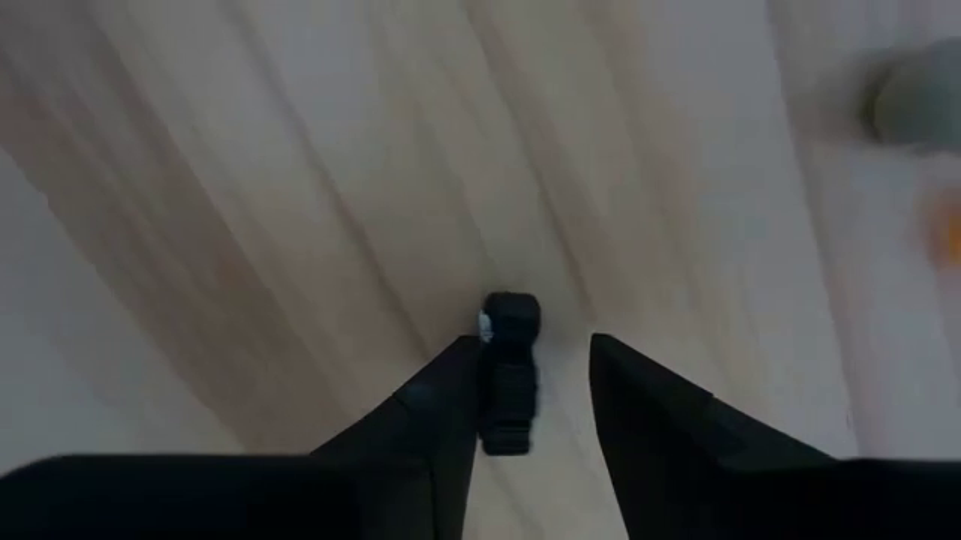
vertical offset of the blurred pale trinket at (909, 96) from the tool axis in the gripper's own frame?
Viewed through the wrist-mounted camera, the blurred pale trinket at (909, 96) is displaced vertically from the gripper's boresight by 5.5 cm up.

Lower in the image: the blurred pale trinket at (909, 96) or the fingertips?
The fingertips are lower in the image.

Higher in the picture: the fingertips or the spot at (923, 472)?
In the picture, the fingertips appear higher than the spot at (923, 472).

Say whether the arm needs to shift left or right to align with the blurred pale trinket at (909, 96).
The side of the gripper that the blurred pale trinket at (909, 96) is on is the right.

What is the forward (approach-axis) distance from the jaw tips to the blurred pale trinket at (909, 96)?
The approach-axis offset between the TCP and the blurred pale trinket at (909, 96) is 1.2 cm.

